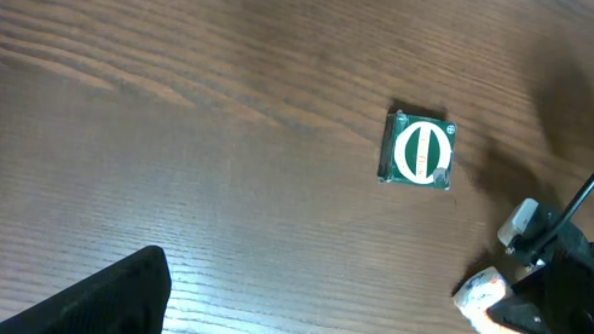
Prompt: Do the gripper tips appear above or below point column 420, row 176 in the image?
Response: below

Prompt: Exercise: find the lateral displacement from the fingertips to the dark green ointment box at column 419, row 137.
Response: right: 2.3 inches

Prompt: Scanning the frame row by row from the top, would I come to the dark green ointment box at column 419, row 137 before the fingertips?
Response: yes

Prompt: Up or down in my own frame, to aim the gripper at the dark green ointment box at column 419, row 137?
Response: down

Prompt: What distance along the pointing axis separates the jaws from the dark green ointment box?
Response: approx. 9.8 inches

